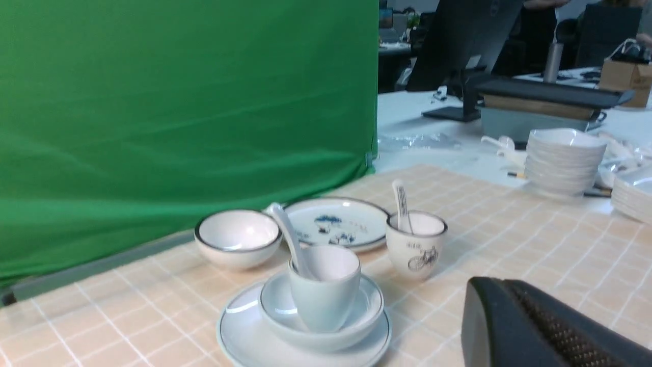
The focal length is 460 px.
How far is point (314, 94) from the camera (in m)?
0.83
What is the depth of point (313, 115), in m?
0.84
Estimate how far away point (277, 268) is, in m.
0.62
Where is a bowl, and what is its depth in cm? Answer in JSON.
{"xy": [238, 236], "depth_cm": 63.9}
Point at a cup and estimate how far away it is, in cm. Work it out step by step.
Location: (324, 293)
Opposite edges: (291, 288), (358, 288)
Size in pixels = 358 − 291 = 67 px
True size ≈ 6.7 cm
Depth = focal length × true size / size in pixels = 460 × 6.7 / 67 = 46.0 cm
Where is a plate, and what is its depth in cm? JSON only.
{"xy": [333, 220], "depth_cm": 75.8}
